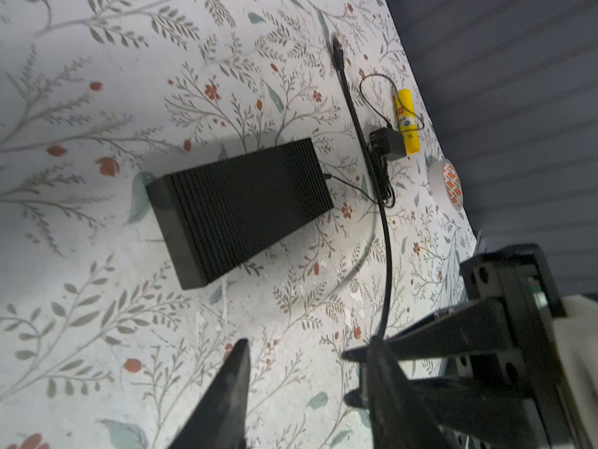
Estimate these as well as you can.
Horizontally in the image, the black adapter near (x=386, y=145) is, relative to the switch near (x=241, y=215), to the right.
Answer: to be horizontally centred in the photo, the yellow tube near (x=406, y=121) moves left.
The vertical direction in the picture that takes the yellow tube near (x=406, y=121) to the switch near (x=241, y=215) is down.
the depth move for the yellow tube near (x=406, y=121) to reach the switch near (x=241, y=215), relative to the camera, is closer
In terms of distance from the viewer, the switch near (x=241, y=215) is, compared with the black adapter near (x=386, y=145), closer.
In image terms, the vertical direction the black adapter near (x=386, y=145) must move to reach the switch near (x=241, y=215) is down.
